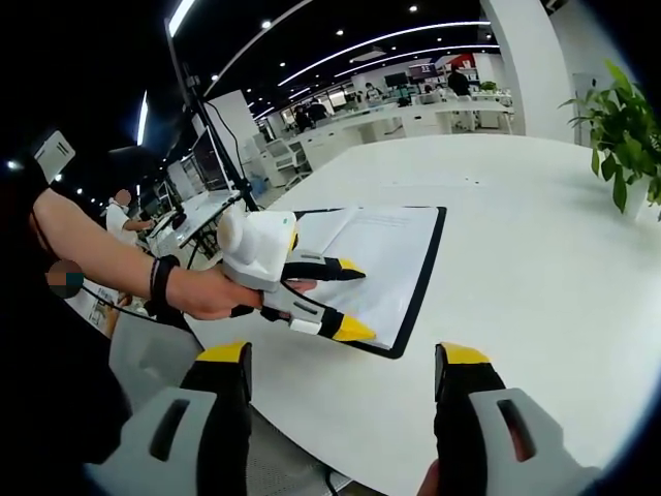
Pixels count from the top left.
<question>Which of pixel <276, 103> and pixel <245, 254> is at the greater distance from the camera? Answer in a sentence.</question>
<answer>Pixel <276, 103> is more distant.</answer>
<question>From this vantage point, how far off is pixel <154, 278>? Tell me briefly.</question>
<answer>Close to 188 mm.</answer>
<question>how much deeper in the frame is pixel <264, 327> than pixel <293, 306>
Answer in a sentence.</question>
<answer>Depth difference is 104 mm.</answer>
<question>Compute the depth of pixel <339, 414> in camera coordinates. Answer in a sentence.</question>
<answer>Pixel <339, 414> sits about 185 mm away.</answer>
